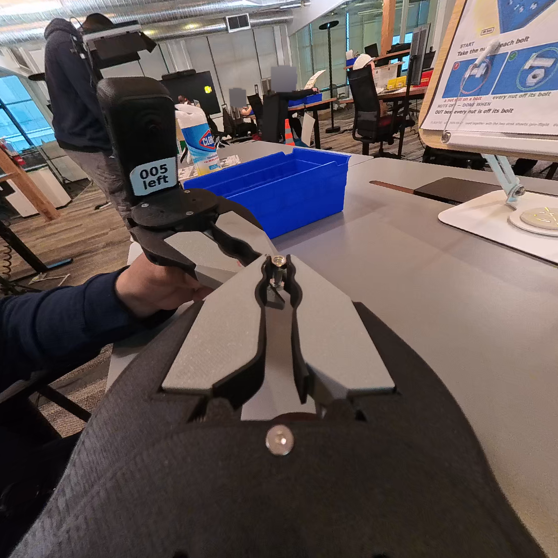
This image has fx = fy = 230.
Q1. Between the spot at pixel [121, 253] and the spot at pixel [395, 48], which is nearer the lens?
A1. The spot at pixel [121, 253].

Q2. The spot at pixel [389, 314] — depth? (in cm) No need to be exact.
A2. 26 cm.

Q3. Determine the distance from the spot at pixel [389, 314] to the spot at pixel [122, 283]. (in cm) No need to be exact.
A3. 30 cm.

